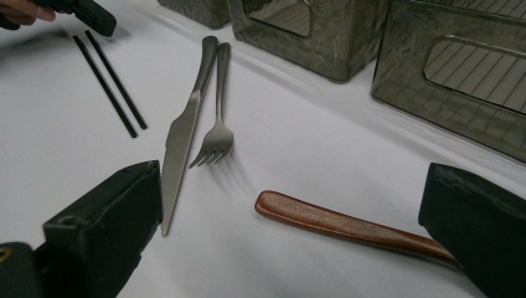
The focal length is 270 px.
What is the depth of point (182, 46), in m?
0.308
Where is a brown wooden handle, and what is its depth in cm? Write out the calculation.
Location: (278, 207)
Edge pixels: (354, 241), (360, 220)
Size in pixels = sqrt((360 - 354)^2 + (241 - 220)^2) = 22 px
Real size: about 1.2 cm
Depth = focal length * real size / size in pixels = 270 * 1.2 / 22 = 14.7 cm
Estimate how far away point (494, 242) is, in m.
0.067
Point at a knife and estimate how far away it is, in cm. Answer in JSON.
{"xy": [180, 138], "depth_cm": 20.5}
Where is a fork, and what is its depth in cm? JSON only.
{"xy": [217, 140], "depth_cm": 20.0}
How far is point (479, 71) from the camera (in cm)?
21.8
